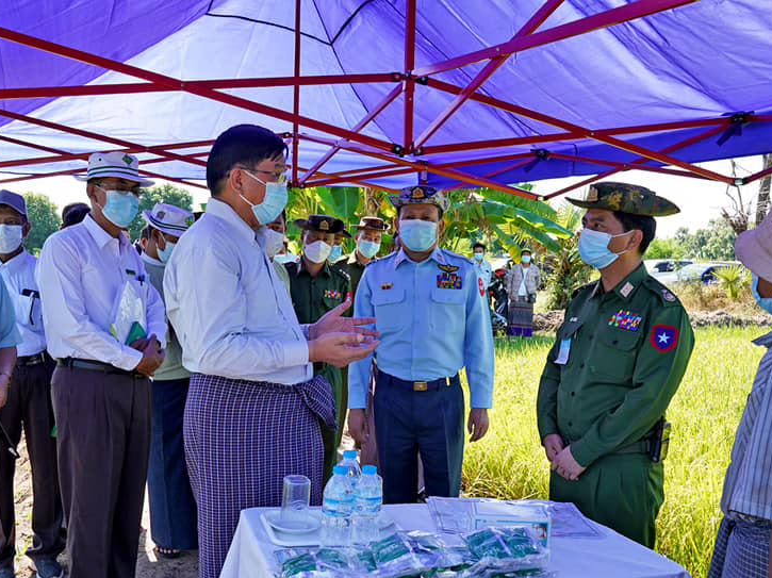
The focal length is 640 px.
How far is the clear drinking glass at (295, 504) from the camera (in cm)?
191.4
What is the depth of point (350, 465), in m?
1.900
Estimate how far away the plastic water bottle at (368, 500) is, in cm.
184.6
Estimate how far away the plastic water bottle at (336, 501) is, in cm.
179.9
